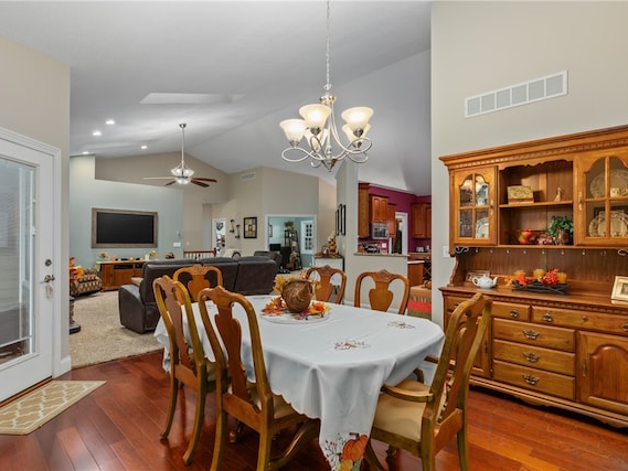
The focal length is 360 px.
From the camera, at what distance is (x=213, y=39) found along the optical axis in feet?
11.3

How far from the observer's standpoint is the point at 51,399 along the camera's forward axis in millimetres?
2762

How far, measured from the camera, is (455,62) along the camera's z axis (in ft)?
11.4

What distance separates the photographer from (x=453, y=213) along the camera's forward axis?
3.29 m

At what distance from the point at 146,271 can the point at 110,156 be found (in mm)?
5953

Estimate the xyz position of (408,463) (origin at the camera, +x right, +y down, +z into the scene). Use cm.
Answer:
(54, 131, 205)

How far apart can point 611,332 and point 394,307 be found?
360 centimetres

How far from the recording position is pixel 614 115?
8.69ft

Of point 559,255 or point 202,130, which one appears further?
point 202,130

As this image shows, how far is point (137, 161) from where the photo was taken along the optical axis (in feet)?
31.0

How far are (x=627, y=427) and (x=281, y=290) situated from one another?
2.42 meters

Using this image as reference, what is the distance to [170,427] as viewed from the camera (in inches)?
90.6

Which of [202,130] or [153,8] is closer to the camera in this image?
[153,8]

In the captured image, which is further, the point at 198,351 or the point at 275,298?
the point at 275,298

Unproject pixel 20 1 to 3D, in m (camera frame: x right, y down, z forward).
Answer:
(-2.00, -1.59, 2.39)

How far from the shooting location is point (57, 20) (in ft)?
8.73

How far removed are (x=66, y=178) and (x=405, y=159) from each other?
601 centimetres

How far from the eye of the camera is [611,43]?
2.66m

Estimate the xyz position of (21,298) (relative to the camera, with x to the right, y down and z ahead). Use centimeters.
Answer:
(-244, 52, 292)

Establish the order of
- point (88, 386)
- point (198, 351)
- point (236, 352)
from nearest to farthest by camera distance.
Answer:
1. point (236, 352)
2. point (198, 351)
3. point (88, 386)

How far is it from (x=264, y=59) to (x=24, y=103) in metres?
2.40

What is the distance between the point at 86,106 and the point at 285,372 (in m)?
4.85

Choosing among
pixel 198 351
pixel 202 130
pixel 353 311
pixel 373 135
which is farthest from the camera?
pixel 202 130
